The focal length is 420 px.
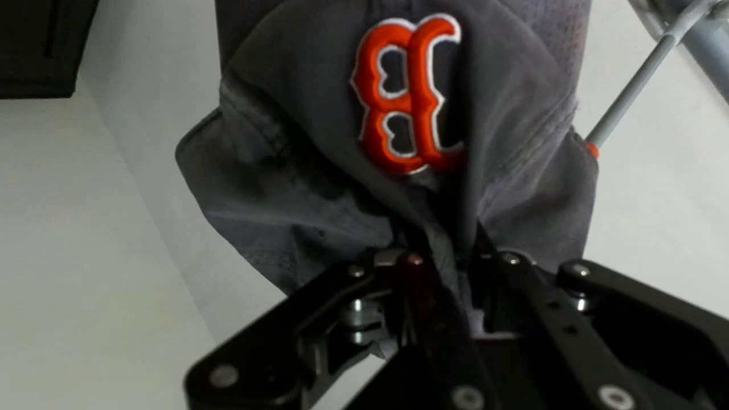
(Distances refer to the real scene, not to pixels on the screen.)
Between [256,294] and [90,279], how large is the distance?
1.493 ft

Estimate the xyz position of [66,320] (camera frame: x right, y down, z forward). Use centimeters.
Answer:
(-75.1, 28.5, 104.4)

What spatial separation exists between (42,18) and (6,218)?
0.510m

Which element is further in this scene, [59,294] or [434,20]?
[59,294]

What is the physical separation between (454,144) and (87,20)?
1.159 metres

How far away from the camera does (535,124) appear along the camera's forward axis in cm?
13.7

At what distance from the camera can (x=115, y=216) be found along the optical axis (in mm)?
1222

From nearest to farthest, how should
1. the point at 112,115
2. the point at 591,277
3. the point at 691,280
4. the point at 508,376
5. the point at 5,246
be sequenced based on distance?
the point at 508,376, the point at 591,277, the point at 691,280, the point at 5,246, the point at 112,115

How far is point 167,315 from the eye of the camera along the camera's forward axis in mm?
1185

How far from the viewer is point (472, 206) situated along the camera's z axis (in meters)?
0.130

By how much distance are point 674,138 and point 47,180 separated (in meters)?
1.409

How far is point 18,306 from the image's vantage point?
1.004 m

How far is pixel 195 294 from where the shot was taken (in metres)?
1.290

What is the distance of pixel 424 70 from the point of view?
4.93 inches

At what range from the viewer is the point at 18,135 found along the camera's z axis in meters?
1.165

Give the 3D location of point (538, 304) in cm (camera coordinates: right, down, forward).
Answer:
(4.0, 2.3, 9.8)

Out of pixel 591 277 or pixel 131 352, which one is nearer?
pixel 591 277
